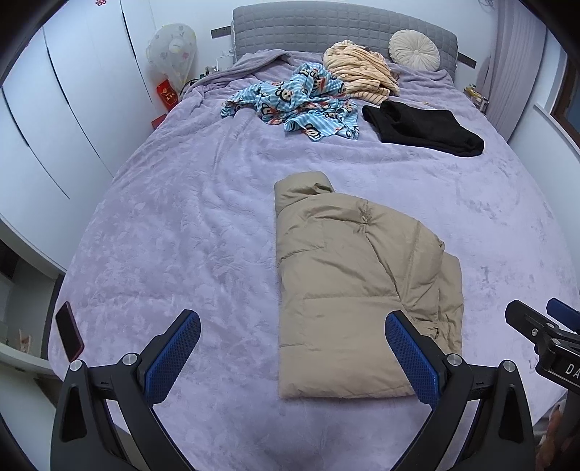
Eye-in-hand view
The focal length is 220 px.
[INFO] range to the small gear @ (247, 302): Not in this picture
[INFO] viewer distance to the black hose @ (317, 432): Not in view
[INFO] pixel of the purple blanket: (181, 236)
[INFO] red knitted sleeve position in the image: Not visible
